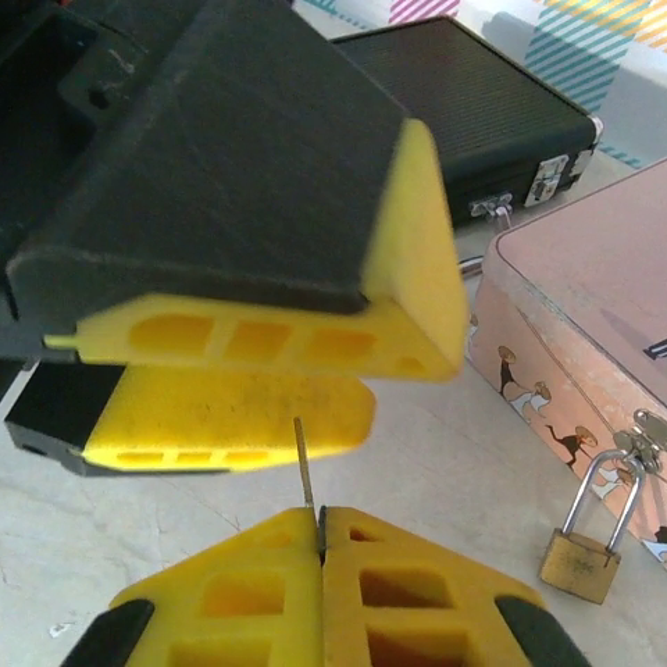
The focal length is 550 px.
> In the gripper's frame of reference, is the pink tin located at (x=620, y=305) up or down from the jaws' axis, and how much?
Down: 3.2 centimeters.
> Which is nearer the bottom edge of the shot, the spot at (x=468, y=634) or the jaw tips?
The spot at (x=468, y=634).
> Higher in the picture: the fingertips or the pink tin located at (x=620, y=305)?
The pink tin located at (x=620, y=305).
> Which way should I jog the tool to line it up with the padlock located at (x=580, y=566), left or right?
Right.
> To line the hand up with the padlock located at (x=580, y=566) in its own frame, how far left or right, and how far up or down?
Right: 12.4 centimeters, down: 13.8 centimeters.
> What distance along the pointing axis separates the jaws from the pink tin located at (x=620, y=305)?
Approx. 17.8 centimeters.
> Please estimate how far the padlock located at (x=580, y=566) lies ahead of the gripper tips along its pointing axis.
Approx. 11.4 centimeters.
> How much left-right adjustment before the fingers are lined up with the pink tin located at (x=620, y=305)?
Right: 14.8 centimeters.
